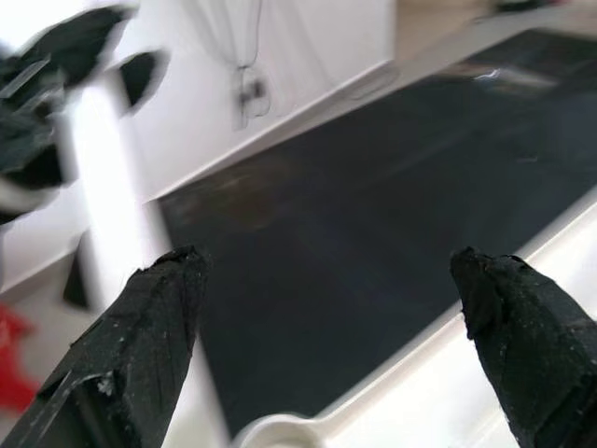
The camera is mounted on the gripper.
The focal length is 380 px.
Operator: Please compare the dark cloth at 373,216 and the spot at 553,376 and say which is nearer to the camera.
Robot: The spot at 553,376, by the look of it.
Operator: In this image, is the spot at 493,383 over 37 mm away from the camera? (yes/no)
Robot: Yes.
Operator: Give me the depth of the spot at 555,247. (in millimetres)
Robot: I'd estimate 314 mm.
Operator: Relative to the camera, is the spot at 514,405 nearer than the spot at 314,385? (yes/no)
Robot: Yes.
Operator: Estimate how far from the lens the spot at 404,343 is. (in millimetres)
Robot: Maybe 296 mm.
